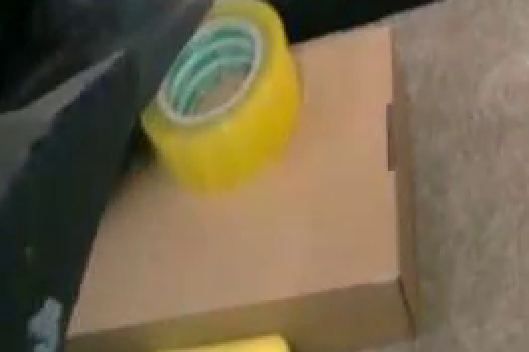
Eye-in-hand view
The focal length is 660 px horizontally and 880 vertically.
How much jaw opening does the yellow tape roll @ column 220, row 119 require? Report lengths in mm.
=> 101 mm
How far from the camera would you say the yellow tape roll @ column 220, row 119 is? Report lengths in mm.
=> 463 mm
